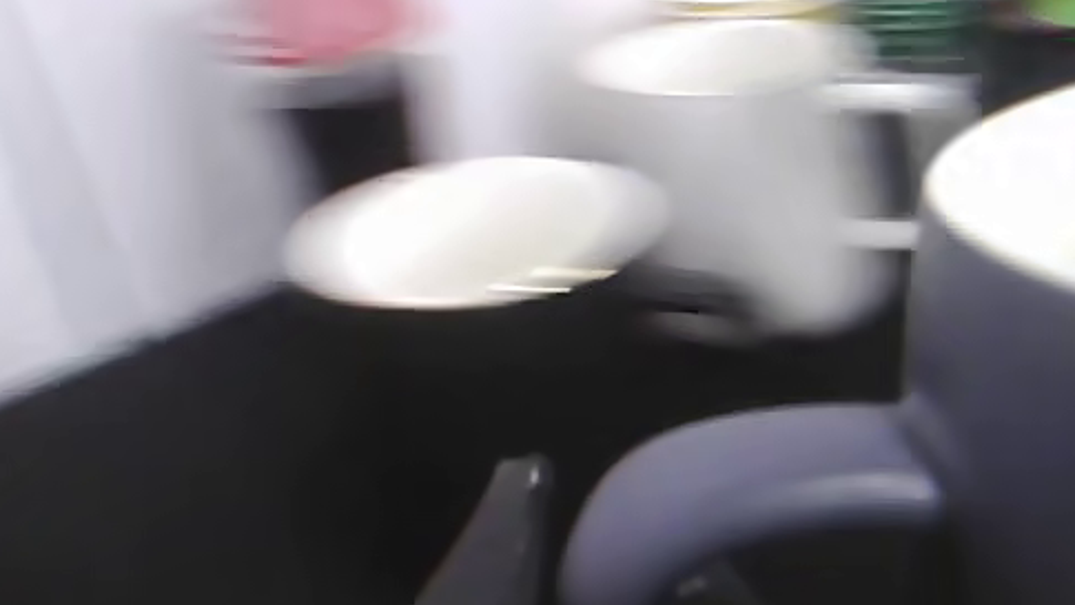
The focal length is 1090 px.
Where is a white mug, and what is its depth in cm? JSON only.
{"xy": [730, 109], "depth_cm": 31.9}
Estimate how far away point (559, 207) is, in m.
0.274
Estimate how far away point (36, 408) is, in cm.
37.0
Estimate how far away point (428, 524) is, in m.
0.254
